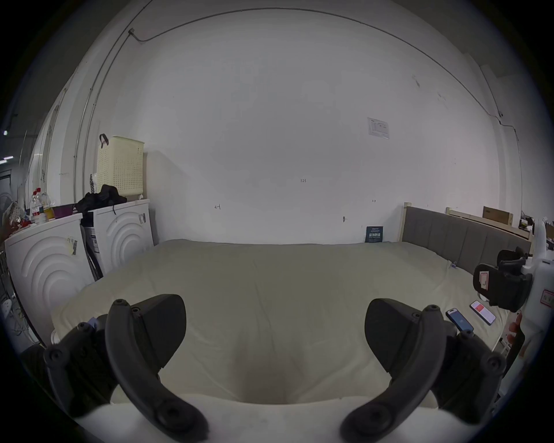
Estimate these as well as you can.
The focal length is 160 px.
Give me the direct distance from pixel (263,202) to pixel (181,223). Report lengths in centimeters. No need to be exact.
72 centimeters.
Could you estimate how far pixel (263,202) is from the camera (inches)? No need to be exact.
47 inches.
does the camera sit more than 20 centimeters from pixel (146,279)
Yes.
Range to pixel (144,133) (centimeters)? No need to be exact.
104 centimeters.
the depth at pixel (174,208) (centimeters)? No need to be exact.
120 centimeters.
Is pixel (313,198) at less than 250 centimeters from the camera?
Yes.
